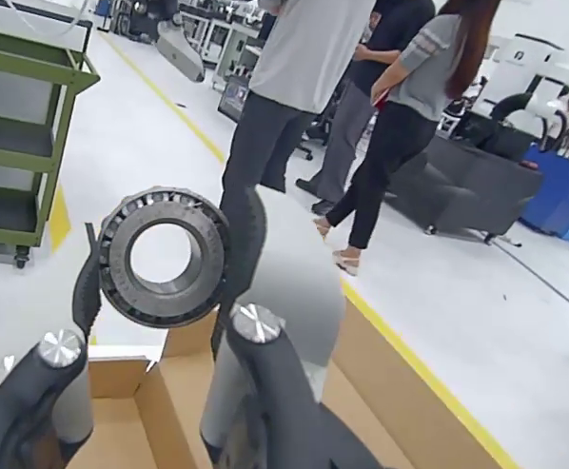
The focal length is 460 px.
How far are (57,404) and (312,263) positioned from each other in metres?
0.058

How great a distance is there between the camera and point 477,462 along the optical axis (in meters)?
0.498

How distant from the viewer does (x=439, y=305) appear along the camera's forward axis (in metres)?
2.955

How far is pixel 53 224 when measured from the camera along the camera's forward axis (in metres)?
1.793

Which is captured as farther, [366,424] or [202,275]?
[366,424]

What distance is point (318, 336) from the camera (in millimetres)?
94

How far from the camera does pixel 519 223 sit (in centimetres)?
508.5

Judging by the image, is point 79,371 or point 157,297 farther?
point 157,297

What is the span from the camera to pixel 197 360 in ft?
1.866

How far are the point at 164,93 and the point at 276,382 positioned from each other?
183.30 inches

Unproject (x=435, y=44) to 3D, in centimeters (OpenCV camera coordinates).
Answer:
(67.0, -86.7, 229.5)

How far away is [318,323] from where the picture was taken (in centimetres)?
9.5

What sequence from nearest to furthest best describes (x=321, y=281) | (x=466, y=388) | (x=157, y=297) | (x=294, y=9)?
(x=321, y=281) < (x=157, y=297) < (x=294, y=9) < (x=466, y=388)

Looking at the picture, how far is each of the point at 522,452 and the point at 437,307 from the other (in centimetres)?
97.1

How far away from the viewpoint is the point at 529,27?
5.595 m

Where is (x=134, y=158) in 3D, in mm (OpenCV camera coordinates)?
(-931, -479, 2734)

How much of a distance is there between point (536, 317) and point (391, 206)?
1.257 meters

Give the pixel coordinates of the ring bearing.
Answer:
(166, 261)
